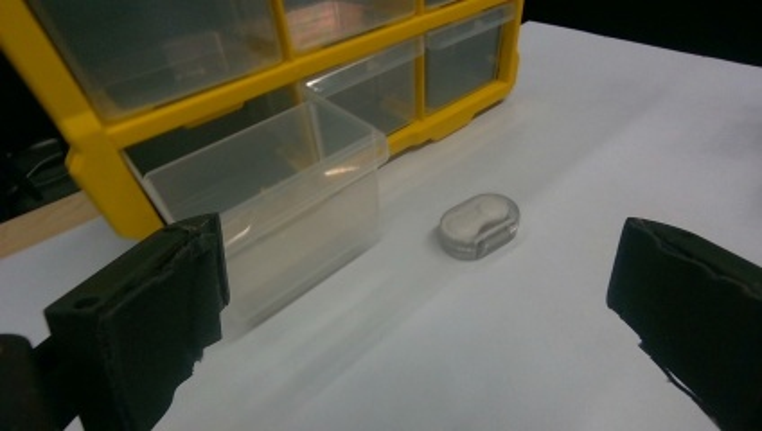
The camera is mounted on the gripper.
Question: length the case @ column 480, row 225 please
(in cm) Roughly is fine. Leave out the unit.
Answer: 7

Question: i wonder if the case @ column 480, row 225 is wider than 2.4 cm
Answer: Yep

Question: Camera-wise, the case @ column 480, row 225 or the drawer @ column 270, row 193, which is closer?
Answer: drawer

